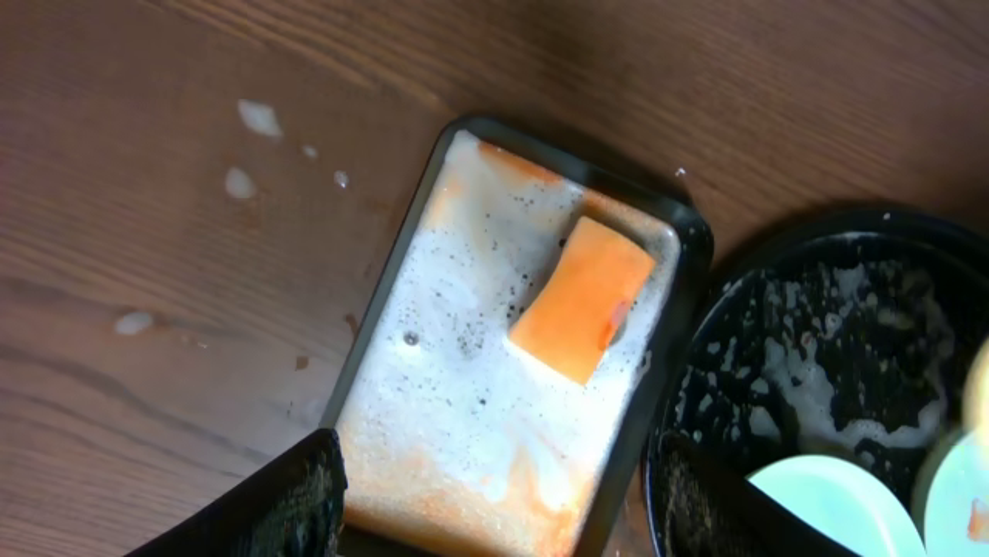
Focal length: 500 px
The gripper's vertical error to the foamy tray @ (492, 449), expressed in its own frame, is 17 centimetres down.
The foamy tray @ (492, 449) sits 24 centimetres from the gripper's fingertips.
